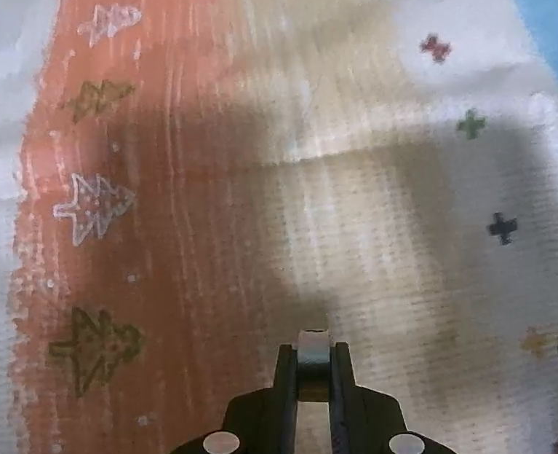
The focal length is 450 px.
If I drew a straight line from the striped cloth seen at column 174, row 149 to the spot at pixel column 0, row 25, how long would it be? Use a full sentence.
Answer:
The 3D distance between the striped cloth seen at column 174, row 149 and the spot at pixel column 0, row 25 comes to 18.7 cm.
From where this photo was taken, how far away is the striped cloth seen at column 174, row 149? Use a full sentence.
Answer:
The distance between the camera and the striped cloth seen at column 174, row 149 comes out to 20.7 cm.
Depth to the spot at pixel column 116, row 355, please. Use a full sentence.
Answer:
The camera is separated from the spot at pixel column 116, row 355 by 16.9 cm.
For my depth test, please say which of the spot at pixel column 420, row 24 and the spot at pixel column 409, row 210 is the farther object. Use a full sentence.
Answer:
Between the spot at pixel column 420, row 24 and the spot at pixel column 409, row 210, the object deeper in the scene is the spot at pixel column 420, row 24.
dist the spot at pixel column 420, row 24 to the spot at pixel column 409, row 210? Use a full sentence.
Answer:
As the crow flies, the spot at pixel column 420, row 24 to the spot at pixel column 409, row 210 is 12.5 cm.
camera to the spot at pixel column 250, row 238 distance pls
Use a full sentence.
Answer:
Relative to the camera, the spot at pixel column 250, row 238 sits at a depth of 19.2 cm.
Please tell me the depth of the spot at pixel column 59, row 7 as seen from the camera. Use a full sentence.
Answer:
Looking through the camera, the spot at pixel column 59, row 7 is about 25.0 cm away.
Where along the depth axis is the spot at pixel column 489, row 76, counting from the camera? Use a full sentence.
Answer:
From the look of it, the spot at pixel column 489, row 76 is 22.3 cm from the camera.
